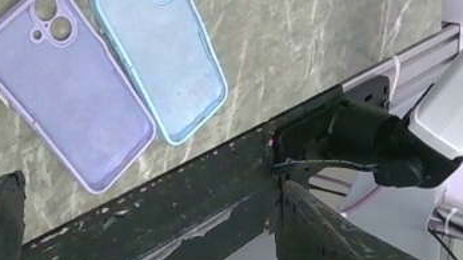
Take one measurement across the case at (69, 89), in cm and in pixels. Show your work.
Actual size ≈ 7.8 cm
Edge pixels: (29, 123), (111, 55)
Size in pixels = sqrt((111 - 29)^2 + (123 - 55)^2) = 107 px
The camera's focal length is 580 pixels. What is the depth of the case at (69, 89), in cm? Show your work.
Distance from the camera = focal length * actual size / size in pixels = 580 * 7.8 / 107 = 42.3 cm
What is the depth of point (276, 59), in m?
0.551
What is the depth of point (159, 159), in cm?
48.2
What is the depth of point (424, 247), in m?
0.884
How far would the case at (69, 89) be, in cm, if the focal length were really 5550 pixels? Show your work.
Distance from the camera = focal length * actual size / size in pixels = 5550 * 7.8 / 107 = 404.6 cm
